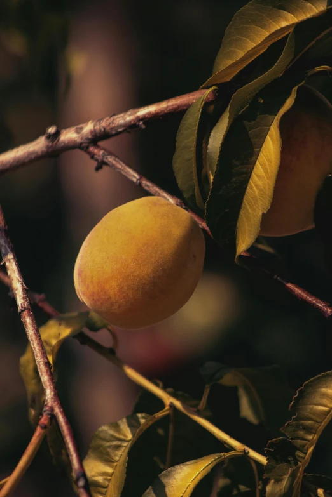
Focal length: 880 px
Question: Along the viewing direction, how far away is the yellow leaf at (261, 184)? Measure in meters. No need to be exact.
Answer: Approx. 0.36 m

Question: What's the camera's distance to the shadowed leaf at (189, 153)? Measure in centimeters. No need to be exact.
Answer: Approx. 40 cm

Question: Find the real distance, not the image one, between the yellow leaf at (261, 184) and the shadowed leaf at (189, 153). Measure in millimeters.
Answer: Approx. 50 mm

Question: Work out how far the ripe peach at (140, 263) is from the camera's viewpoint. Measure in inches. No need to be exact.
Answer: Approx. 15 in

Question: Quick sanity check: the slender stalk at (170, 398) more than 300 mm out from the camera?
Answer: Yes

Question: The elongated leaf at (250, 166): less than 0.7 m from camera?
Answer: Yes

